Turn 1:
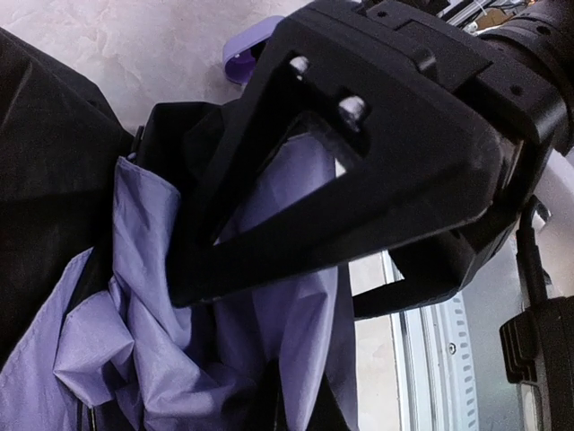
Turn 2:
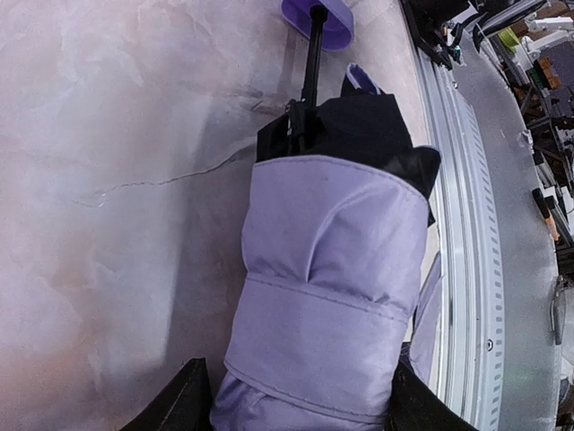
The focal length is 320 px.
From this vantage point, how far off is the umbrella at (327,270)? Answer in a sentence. The distance between the lens and the umbrella at (327,270) is 2.9 in.
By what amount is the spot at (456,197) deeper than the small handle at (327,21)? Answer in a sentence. Along the optical axis, the spot at (456,197) is offset behind the small handle at (327,21) by 2.9 in.
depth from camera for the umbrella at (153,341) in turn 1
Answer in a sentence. The camera sees the umbrella at (153,341) in turn 1 at a depth of 3.4 in.
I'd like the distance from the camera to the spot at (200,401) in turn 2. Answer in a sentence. The spot at (200,401) in turn 2 sits 3.3 in from the camera.
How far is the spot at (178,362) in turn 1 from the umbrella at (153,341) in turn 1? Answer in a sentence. Measured in 3D, the distance from the spot at (178,362) in turn 1 to the umbrella at (153,341) in turn 1 is 0.4 in.
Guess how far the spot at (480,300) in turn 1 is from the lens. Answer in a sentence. The distance from the camera to the spot at (480,300) in turn 1 comes out to 11.9 in.
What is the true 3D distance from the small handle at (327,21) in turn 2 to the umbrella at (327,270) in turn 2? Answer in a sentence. Measured in 3D, the distance from the small handle at (327,21) in turn 2 to the umbrella at (327,270) in turn 2 is 6.1 in.
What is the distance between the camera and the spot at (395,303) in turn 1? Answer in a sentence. The spot at (395,303) in turn 1 lies at roughly 5.0 in from the camera.
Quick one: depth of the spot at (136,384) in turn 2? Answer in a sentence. The camera depth at the spot at (136,384) in turn 2 is 3.3 in.
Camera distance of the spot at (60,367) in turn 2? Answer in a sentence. In camera coordinates, the spot at (60,367) in turn 2 has a depth of 2.8 in.
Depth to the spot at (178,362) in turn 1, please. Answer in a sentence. The image puts the spot at (178,362) in turn 1 at a depth of 3.4 in.
